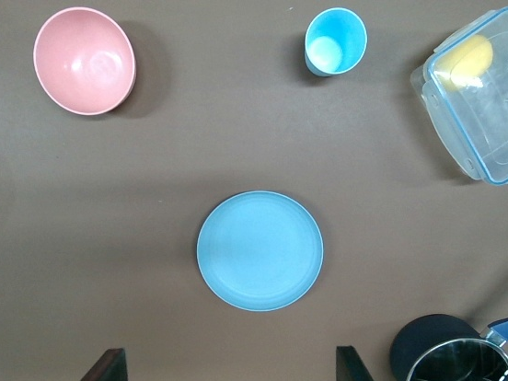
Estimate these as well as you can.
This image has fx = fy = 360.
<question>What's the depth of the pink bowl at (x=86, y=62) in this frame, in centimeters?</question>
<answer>51.3</answer>
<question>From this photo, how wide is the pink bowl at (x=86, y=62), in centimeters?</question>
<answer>13.4</answer>
